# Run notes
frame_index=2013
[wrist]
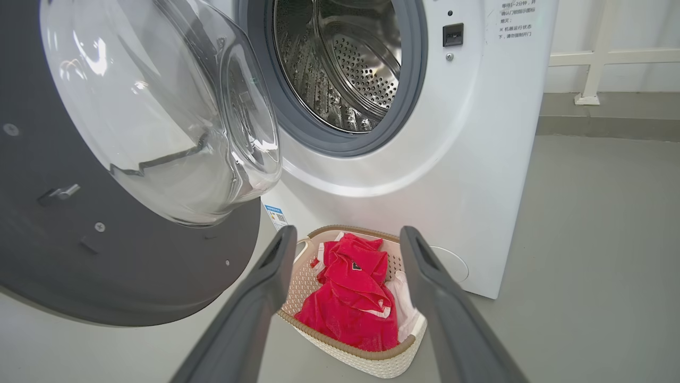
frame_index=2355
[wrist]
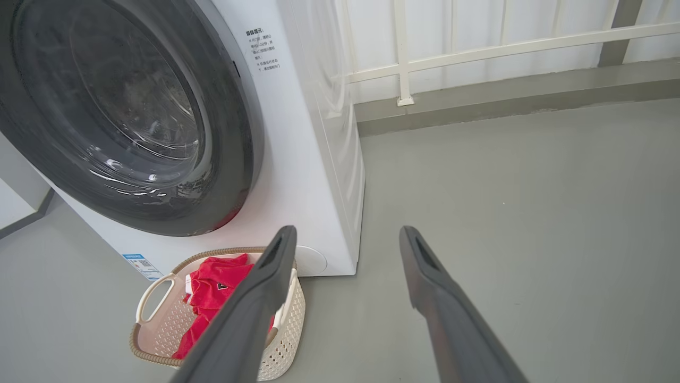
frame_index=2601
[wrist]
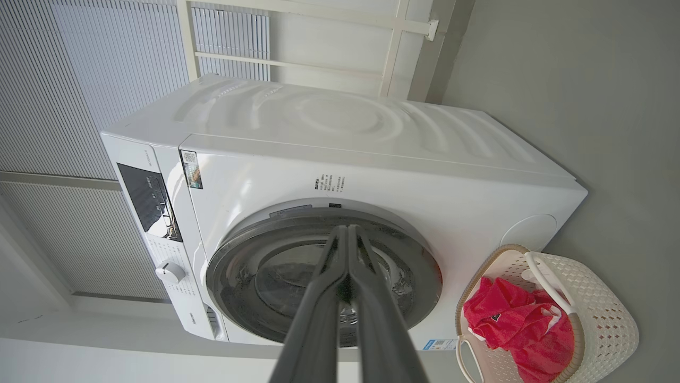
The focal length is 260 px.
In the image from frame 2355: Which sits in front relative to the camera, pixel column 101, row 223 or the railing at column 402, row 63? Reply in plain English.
From the camera's viewpoint, the closer of pixel column 101, row 223 and the railing at column 402, row 63 is pixel column 101, row 223.
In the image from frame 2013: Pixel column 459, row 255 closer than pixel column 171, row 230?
no
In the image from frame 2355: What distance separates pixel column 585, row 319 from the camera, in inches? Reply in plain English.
From the lens, pixel column 585, row 319 is about 17.2 inches away.
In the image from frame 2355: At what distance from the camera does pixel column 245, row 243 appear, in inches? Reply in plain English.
Pixel column 245, row 243 lies at roughly 22.1 inches from the camera.
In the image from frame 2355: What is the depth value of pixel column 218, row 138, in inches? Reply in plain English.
In camera coordinates, pixel column 218, row 138 has a depth of 14.3 inches.
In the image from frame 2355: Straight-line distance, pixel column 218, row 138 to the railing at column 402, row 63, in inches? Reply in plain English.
The direct distance between pixel column 218, row 138 and the railing at column 402, row 63 works out to 40.3 inches.
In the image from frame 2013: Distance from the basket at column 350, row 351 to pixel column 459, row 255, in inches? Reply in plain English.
The distance of pixel column 459, row 255 from the basket at column 350, row 351 is about 10.0 inches.
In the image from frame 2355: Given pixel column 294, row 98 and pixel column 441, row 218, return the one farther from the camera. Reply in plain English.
Looking at pixel column 294, row 98 and pixel column 441, row 218, the one further back is pixel column 441, row 218.
